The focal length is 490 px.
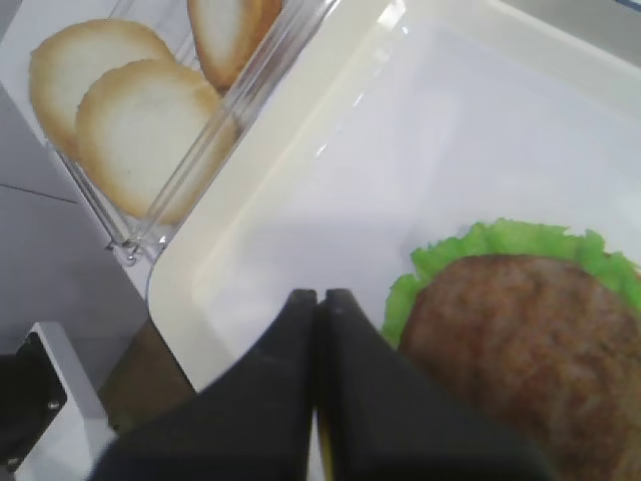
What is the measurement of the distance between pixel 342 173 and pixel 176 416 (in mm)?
207

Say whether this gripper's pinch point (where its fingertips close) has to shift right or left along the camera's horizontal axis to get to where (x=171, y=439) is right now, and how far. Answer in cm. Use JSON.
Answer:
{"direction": "left", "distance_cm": 1.7}

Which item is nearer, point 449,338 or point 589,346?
point 589,346

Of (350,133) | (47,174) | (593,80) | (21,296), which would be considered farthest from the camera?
(21,296)

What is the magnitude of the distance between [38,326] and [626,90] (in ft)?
1.560

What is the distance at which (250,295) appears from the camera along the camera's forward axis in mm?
278

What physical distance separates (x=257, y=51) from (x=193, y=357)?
0.544 ft

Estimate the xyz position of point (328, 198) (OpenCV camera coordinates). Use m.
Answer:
(0.003, -0.014, 0.263)

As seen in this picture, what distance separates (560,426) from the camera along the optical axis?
0.502 feet

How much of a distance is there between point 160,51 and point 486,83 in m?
0.194

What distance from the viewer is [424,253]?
7.85 inches

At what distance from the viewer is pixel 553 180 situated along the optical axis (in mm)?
208

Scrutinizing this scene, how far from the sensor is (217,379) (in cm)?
7.6

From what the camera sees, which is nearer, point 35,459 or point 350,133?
point 350,133

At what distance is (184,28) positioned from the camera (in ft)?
1.165

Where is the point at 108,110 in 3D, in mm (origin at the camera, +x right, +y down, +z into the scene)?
(-121, -65, 278)

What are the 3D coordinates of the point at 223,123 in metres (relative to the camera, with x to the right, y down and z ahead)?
(-0.053, -0.054, 0.261)

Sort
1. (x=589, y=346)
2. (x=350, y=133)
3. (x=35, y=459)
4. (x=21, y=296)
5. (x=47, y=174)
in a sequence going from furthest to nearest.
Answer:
(x=21, y=296), (x=47, y=174), (x=35, y=459), (x=350, y=133), (x=589, y=346)

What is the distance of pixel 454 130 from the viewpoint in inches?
9.23

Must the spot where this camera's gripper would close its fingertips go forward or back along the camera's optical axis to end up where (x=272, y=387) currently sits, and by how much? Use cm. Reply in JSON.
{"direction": "back", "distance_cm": 5.0}

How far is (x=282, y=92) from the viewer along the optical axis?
0.868ft

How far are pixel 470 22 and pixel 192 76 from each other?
15.6 centimetres

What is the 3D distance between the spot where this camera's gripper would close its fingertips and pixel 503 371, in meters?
0.077

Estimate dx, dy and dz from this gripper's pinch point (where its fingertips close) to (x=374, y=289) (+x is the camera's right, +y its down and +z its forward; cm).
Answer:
(2.5, 0.6, 11.7)

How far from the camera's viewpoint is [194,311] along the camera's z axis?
294 millimetres

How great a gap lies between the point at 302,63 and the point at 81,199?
163 millimetres

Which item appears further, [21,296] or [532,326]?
[21,296]
